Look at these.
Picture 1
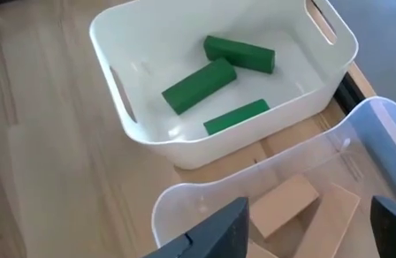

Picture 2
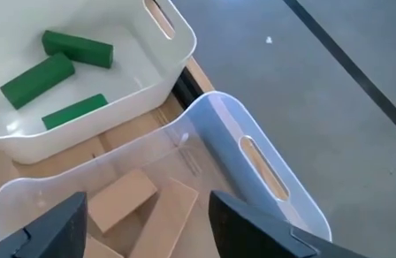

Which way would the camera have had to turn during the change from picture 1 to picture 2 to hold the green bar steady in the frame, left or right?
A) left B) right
A) left
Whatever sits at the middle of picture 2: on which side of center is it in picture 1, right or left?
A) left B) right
B) right
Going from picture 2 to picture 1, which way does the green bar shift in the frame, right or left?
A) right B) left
A) right
